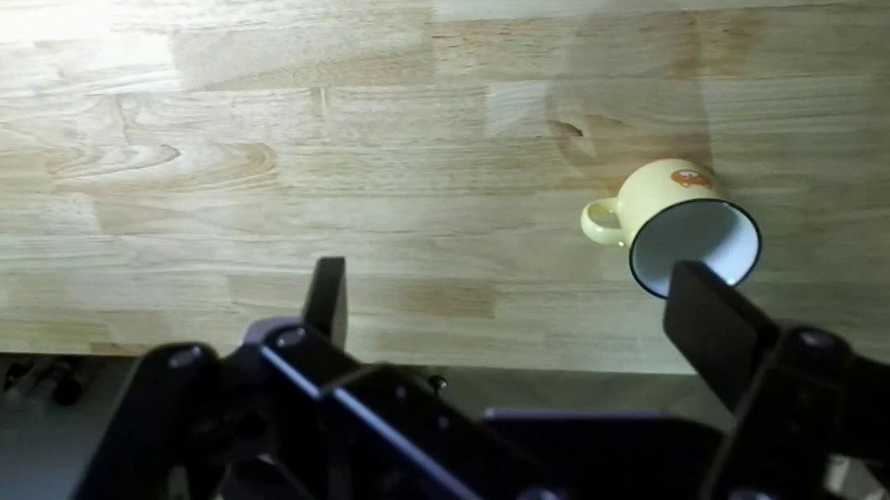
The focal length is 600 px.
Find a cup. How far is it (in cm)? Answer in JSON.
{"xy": [712, 231], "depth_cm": 50.8}
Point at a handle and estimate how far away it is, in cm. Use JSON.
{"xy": [607, 235], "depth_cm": 48.4}
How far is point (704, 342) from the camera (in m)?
0.14
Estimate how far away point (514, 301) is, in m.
0.61
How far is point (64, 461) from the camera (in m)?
1.43
